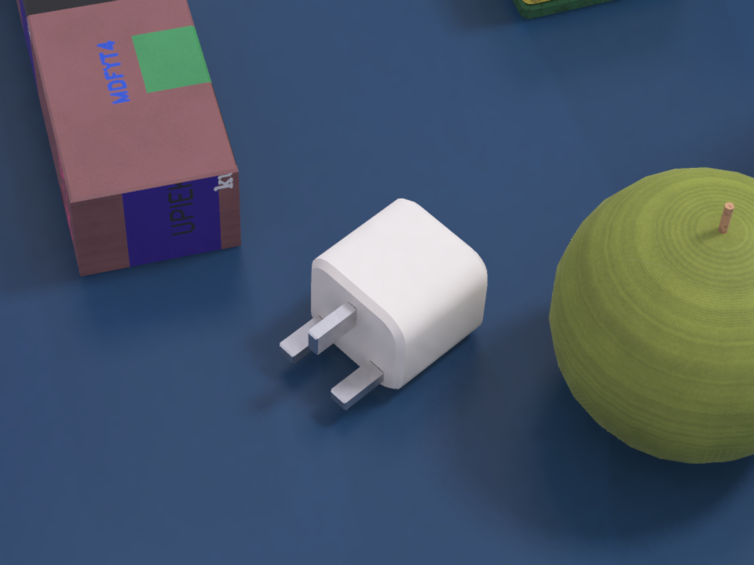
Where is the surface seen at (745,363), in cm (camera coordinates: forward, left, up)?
(51.5, -9.6, -2.1)

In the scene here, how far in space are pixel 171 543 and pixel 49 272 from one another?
10.3 centimetres

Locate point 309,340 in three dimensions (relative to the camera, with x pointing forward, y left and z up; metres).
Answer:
(0.560, 0.019, -0.017)

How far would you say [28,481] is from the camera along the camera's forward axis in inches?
21.98

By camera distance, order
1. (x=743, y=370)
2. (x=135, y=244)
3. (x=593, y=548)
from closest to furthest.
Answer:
(x=743, y=370), (x=593, y=548), (x=135, y=244)

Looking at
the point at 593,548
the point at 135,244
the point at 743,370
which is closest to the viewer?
the point at 743,370

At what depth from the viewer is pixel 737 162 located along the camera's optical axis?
639 mm

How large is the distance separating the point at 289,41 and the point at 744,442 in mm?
222

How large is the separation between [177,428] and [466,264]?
0.096 meters

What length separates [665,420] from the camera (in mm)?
525

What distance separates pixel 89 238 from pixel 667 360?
0.180m

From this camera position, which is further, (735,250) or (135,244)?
(135,244)

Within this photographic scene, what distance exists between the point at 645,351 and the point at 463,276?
0.068 metres

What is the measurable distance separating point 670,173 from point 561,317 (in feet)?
0.166

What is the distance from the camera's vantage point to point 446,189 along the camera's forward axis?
62.8 cm

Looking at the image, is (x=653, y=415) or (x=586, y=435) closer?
(x=653, y=415)

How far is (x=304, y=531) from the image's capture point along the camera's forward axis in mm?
552

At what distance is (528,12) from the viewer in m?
0.671

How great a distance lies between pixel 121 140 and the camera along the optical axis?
0.587 metres

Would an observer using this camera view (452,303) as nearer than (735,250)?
No

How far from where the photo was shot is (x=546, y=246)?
2.019 feet

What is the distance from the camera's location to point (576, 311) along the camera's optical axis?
1.750ft

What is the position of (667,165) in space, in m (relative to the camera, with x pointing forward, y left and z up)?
(0.637, -0.094, 0.038)
